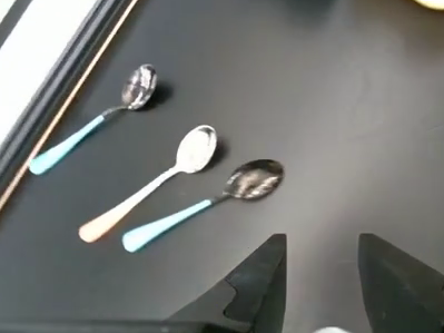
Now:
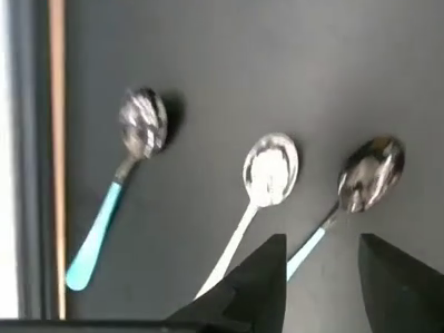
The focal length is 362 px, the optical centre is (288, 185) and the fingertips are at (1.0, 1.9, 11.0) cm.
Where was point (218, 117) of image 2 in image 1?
[188, 105]
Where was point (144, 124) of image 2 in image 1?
[139, 86]
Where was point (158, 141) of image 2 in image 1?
[141, 101]
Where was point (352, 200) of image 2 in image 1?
[238, 190]
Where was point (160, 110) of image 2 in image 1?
[152, 83]
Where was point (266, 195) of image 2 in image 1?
[188, 162]
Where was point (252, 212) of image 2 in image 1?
[174, 171]
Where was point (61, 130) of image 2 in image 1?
[90, 68]
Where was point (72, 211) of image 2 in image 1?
[64, 121]
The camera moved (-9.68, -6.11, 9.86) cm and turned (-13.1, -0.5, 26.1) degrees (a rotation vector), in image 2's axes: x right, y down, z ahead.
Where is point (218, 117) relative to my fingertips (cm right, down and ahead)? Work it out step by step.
Match in image 1: (188, 105)
Lens distortion: small
Without the rotation = (188, 105) rotated by (13.1, 0.5, -26.1) degrees = (139, 72)
Disparity in x = 139 - 218 = -79 px
Pixels from centre = 139 - 288 = -149 px
Depth = (focal length * move right - pixels from centre * move ahead) / disparity = (362 * (-9.68) - (-149) * 9.86) / (-79) = (-3504.16 - (-1469.14)) / (-79) = -2035.02 / (-79) = 25.8 cm
Right of the camera = (x - centre x) * depth / focal length = (218 - 288) * 25.8 / 362 = -5.0 cm
Down from the camera = (y - centre y) * depth / focal length = (117 - 185) * 25.8 / 362 = -4.8 cm
Offset = (right, down, depth) - fingertips = (-5.0, -4.8, 25.8) - (1.0, 1.9, 11.0) = (-6.0, -6.7, 14.8) cm
Between the fingers? no
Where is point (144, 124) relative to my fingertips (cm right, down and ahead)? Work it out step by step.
Match in image 1: (139, 86)
Lens distortion: small
Without the rotation = (139, 86) rotated by (13.1, 0.5, -26.1) degrees = (83, 77)
Disparity in x = 83 - 144 = -61 px
Pixels from centre = 83 - 288 = -205 px
Depth = (focal length * move right - pixels from centre * move ahead) / disparity = (362 * (-9.68) - (-205) * 9.86) / (-61) = (-3504.16 - (-2021.3)) / (-61) = -1482.86 / (-61) = 24.3 cm
Right of the camera = (x - centre x) * depth / focal length = (144 - 288) * 24.3 / 362 = -9.7 cm
Down from the camera = (y - centre y) * depth / focal length = (124 - 185) * 24.3 / 362 = -4.1 cm
Offset = (right, down, depth) - fingertips = (-9.7, -4.1, 24.3) - (1.0, 1.9, 11.0) = (-10.7, -6.0, 13.3) cm
Between the fingers? no
